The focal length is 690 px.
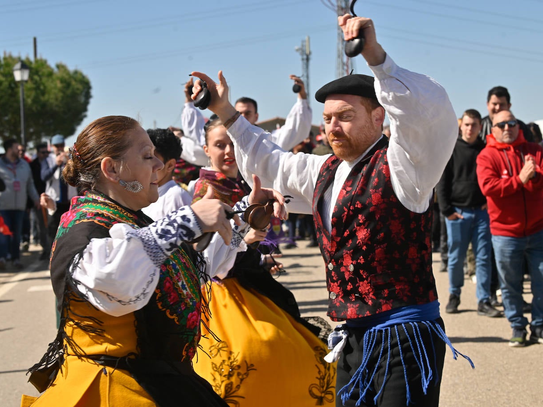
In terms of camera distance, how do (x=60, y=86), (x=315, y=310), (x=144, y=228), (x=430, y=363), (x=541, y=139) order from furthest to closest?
(x=60, y=86) > (x=541, y=139) > (x=315, y=310) > (x=430, y=363) > (x=144, y=228)

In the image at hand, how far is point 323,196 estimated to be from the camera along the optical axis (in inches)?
123

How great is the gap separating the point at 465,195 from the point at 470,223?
31cm

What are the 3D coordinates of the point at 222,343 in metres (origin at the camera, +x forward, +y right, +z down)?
(4.07, -0.29, 0.82)

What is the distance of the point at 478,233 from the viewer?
24.8 feet

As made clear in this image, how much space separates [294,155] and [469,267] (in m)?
6.94

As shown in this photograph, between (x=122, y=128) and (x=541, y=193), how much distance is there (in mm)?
4921

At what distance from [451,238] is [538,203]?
1.41 m

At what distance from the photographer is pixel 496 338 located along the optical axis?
255 inches

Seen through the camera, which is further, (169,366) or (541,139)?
(541,139)

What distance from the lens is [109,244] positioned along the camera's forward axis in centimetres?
223

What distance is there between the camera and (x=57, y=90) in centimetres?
4535

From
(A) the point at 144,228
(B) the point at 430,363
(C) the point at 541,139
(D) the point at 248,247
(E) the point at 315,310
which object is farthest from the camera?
(C) the point at 541,139

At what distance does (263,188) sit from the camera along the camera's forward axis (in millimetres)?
3158

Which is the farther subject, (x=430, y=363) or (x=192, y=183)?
(x=192, y=183)

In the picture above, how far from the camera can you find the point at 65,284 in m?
2.32

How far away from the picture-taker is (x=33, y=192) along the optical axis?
12.8 metres

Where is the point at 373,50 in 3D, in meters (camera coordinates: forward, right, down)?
(2.50, 0.37, -0.55)

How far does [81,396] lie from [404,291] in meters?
1.31

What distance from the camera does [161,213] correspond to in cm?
418

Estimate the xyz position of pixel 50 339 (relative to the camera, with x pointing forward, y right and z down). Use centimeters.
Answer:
(700, -224, 137)

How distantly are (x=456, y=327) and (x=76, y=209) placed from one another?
5.18 m

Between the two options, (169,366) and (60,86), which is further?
(60,86)
